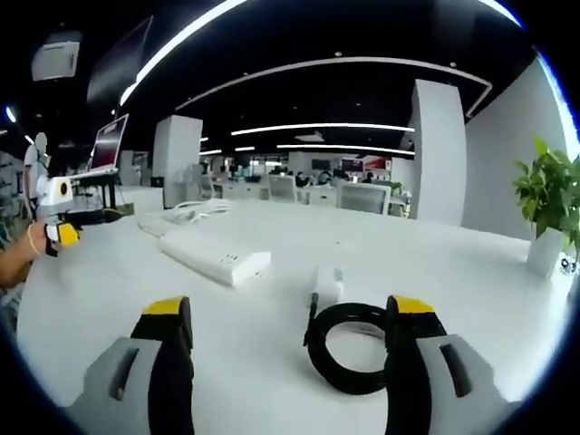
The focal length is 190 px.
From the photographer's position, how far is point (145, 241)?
1.152ft

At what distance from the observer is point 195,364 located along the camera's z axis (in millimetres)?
109

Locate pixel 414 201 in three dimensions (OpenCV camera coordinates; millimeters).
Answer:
(1898, -225, 2447)

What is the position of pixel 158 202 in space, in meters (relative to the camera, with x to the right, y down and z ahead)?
(-1.494, -0.160, 1.827)

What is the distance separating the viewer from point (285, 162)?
4905 mm

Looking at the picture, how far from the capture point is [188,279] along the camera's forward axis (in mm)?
241

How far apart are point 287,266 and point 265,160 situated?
191.63 inches

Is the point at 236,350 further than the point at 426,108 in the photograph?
No

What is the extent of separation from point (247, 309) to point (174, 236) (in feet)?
0.763

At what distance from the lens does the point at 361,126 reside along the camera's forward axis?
13.804 ft

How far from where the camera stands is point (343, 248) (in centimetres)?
42.0

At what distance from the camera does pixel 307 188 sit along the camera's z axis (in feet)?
9.054

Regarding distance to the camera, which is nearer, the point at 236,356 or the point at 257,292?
the point at 236,356

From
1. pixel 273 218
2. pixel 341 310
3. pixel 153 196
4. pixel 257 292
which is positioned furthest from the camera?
pixel 153 196

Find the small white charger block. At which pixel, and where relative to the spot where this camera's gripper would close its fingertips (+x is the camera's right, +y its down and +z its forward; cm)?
(327, 283), offset (3.0, 1.7, 6.8)

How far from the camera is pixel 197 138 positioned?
13.651 feet

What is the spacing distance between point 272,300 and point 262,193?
8.837 ft

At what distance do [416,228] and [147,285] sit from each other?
0.858 meters
